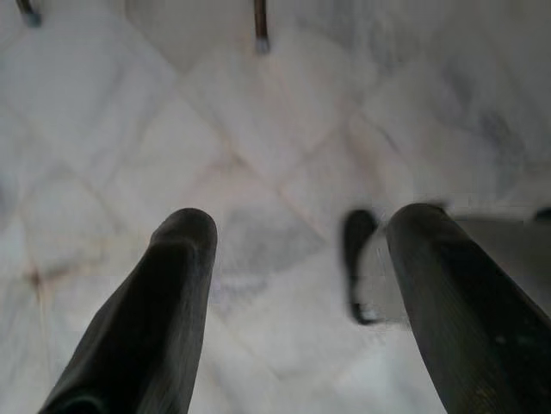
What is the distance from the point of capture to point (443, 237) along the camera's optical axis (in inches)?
3.15

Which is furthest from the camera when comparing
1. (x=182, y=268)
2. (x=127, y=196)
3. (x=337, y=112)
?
(x=127, y=196)

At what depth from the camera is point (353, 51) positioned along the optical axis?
58.8 centimetres

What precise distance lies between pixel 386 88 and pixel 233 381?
1.911 feet

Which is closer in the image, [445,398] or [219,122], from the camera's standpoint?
[445,398]

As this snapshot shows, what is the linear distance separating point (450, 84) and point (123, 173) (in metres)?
0.594

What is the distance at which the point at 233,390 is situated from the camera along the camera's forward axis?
0.636 metres

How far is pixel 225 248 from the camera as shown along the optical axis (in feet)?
2.068

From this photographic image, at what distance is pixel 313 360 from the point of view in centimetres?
61.4

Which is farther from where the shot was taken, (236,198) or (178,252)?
(236,198)

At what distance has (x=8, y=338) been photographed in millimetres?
693

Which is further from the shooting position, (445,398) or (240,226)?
(240,226)

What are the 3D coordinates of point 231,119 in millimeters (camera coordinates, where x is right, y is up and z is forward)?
(-85, 153, 618)

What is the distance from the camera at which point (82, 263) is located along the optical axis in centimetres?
66.5

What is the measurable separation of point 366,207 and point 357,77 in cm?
22.0

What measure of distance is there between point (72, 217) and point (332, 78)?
54.6 centimetres

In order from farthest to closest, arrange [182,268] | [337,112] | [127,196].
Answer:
1. [127,196]
2. [337,112]
3. [182,268]

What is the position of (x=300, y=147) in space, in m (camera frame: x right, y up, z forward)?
(0.036, 0.102, 0.605)

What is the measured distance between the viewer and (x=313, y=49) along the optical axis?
59.5 cm

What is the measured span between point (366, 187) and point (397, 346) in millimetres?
276

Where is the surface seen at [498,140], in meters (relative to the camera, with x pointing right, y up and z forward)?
(0.357, 0.107, 0.565)

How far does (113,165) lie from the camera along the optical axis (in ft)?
2.130
